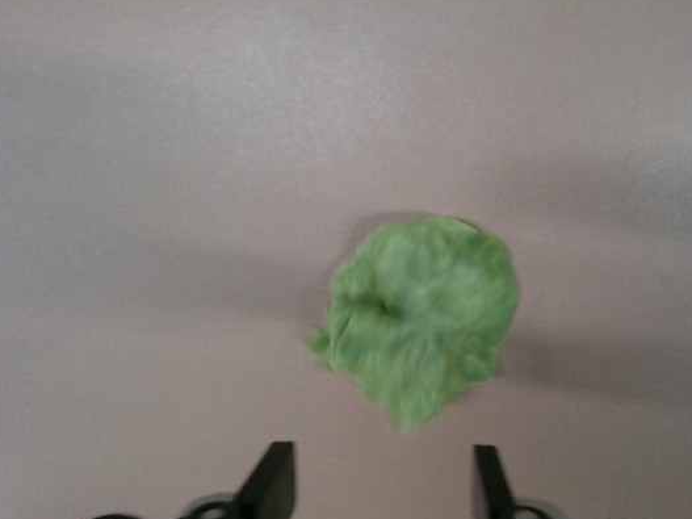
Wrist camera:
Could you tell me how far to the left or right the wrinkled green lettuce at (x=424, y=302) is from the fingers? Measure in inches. right: 0.6 inches
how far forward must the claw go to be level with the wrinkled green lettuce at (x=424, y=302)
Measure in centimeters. 12.8 centimeters
